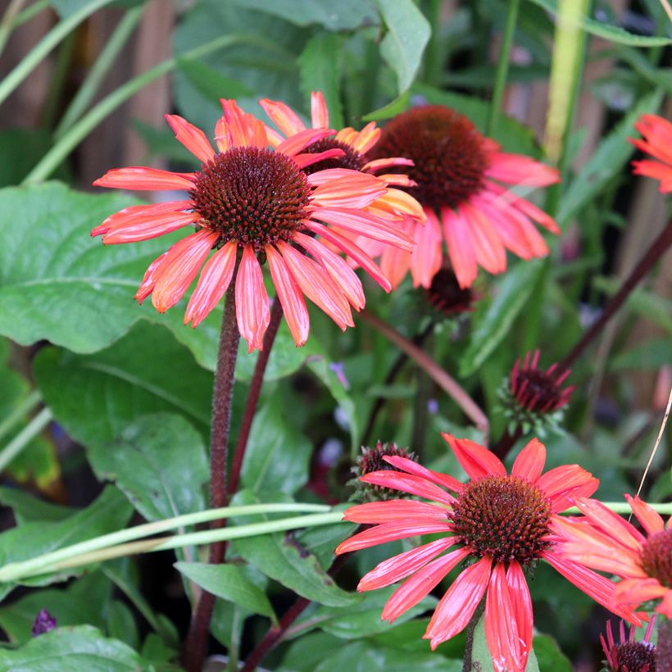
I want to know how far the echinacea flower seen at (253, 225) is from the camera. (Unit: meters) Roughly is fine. around 0.34m
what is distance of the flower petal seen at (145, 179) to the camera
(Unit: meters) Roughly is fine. around 0.34m
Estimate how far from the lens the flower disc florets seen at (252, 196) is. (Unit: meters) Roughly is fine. around 0.33m
